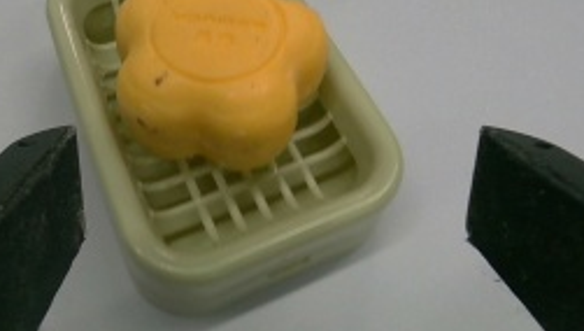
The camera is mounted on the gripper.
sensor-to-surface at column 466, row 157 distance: 197 millimetres
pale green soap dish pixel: column 361, row 189
